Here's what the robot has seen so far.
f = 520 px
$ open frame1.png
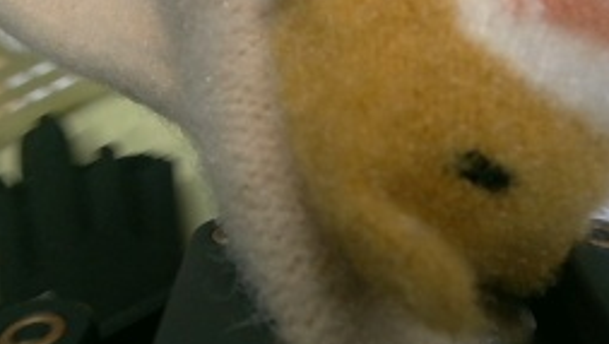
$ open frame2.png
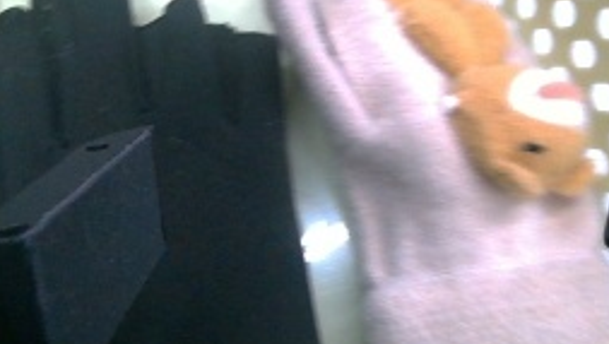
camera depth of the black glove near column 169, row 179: 6.7 inches
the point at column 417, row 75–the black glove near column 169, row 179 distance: 3.3 inches
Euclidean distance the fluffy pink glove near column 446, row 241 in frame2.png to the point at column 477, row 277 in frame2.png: 0.5 inches
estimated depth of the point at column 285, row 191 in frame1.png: 2.5 inches
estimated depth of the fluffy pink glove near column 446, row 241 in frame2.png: 5.7 inches
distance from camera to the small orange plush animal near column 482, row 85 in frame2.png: 5.7 inches
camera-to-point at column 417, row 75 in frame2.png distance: 5.9 inches
